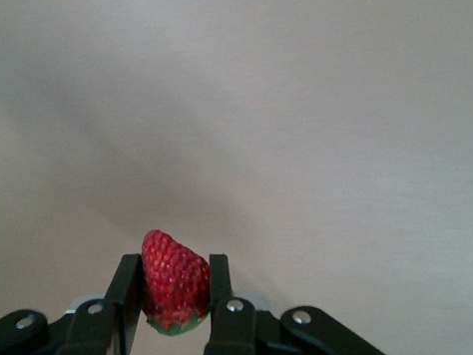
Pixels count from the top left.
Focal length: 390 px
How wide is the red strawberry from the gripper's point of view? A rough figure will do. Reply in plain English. To fit around the red strawberry, the fingers should spread 24 mm.
